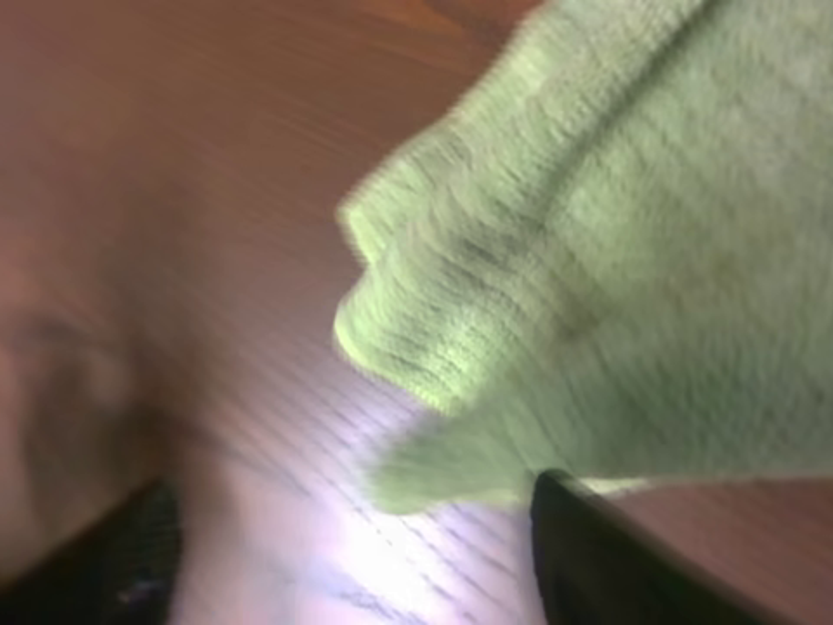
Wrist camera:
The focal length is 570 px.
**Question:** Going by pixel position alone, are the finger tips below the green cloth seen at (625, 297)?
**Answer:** yes

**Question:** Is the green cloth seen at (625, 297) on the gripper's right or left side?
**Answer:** right

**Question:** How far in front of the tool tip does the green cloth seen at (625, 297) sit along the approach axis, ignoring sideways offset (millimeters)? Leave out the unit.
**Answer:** 80

